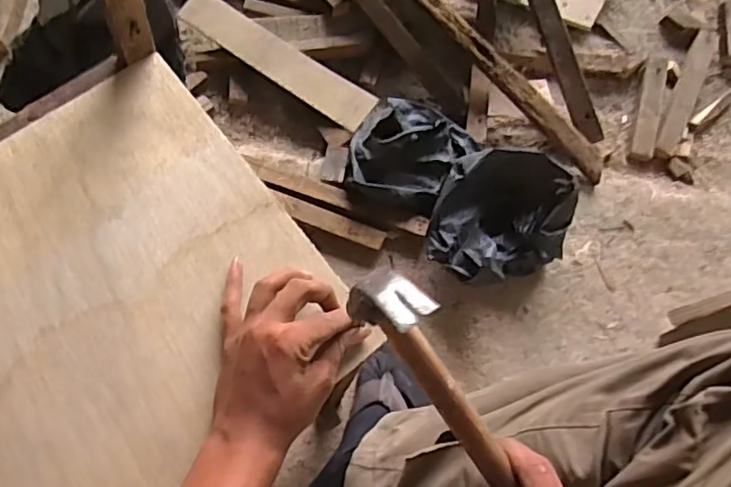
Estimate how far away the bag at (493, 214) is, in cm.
77.8
